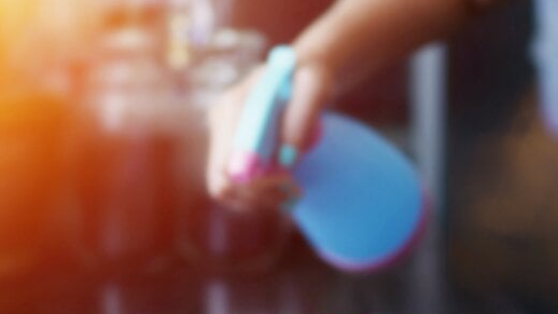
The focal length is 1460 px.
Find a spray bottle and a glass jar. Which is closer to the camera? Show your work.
Spray bottle: at (333, 178), depth ≈ 109.8 cm
Glass jar: at (125, 153), depth ≈ 153.2 cm
Comparison: 109.8 < 153.2
Closer to the camera: spray bottle
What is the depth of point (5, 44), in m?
1.528
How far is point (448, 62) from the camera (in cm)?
152.8
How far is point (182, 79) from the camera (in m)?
1.546
